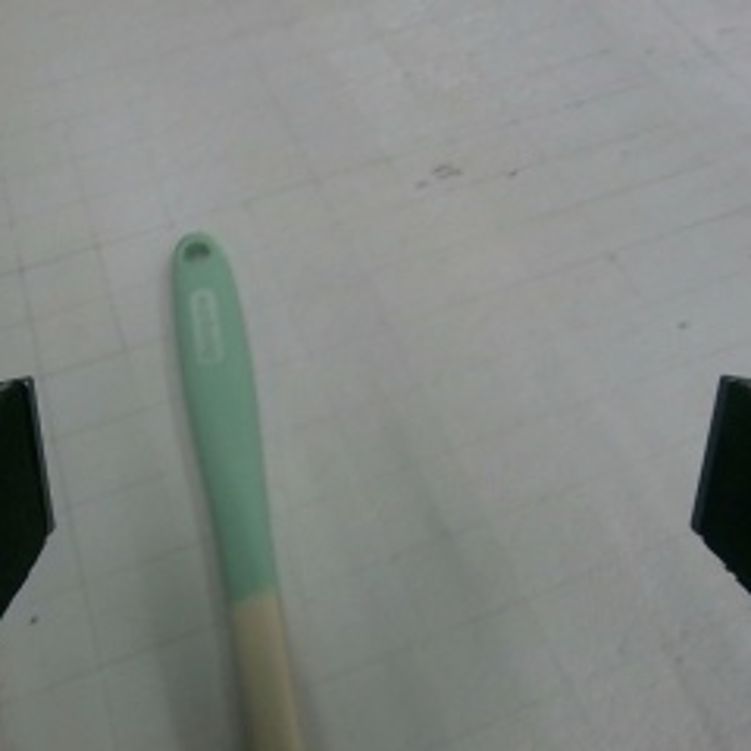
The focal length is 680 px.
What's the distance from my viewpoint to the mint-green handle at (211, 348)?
19.1 cm
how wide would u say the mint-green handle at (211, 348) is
1.7 cm
